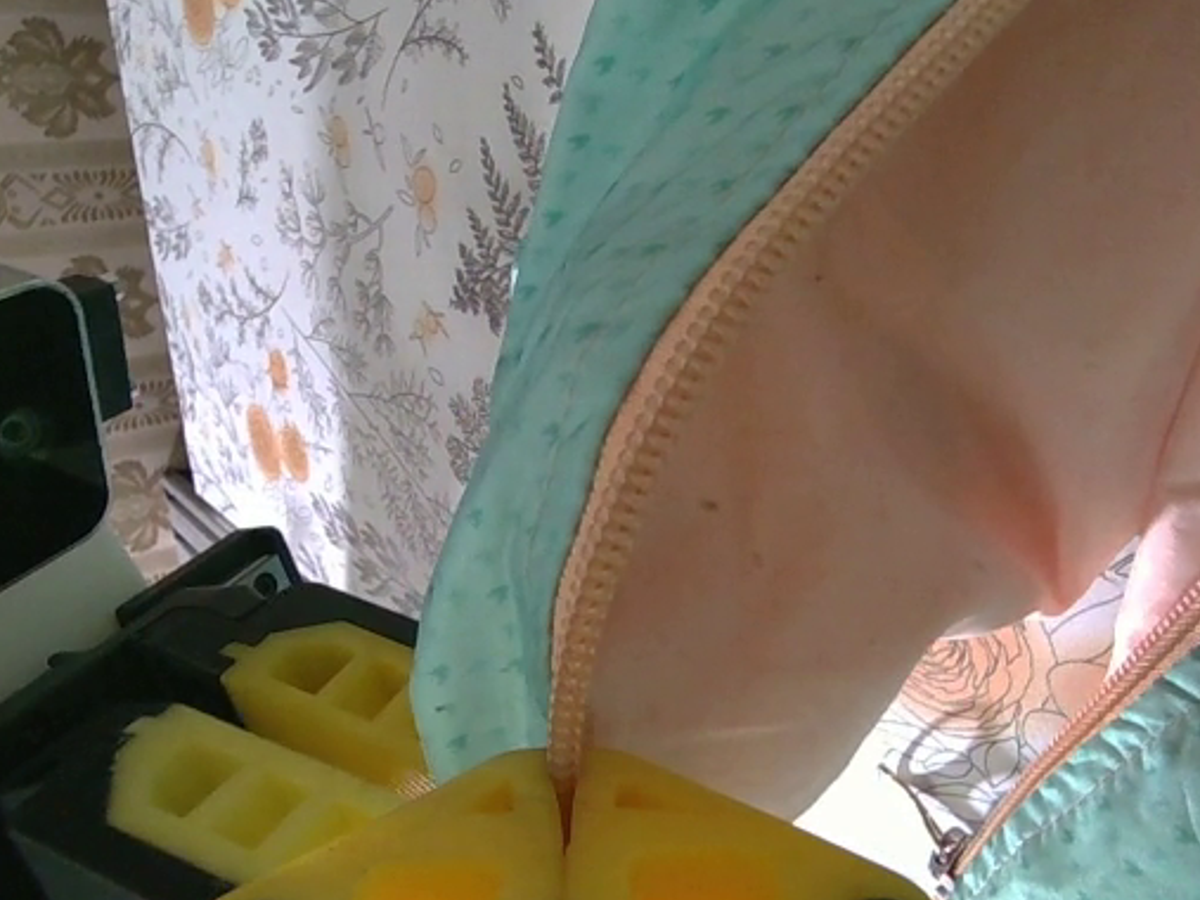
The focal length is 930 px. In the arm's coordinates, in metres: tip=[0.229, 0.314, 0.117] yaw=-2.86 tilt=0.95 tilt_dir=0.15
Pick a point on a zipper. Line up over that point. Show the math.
Zipper: pixel (666, 394)
Where the gripper would land: (997, 575)
Error right in the picture ≈ 0.010 m (measured in the arm's xy plane; from this camera angle, the point appears left of the landing spot)
Error up in the picture ≈ 0.045 m
Picture right, in the arm's axes = (cos(yaw), sin(yaw)) = (cos(-2.86), sin(-2.86)) = (-0.961, -0.278)
Picture up, in the arm's axes = (-sin(yaw), cos(yaw)) = (0.278, -0.961)
Move = error right × picture right + error up × picture up = 0.010 × (-0.961, -0.278) + 0.045 × (0.278, -0.961) = (0.003, -0.046) m
New position = tip + move = (0.229, 0.314) + (0.003, -0.046) = (0.232, 0.268) m
Distance to move = √(0.003² + (-0.046)²) = 0.046 m
Lined up before the move (within 0.02 m)? 0.046 ≥ 0.02, so no
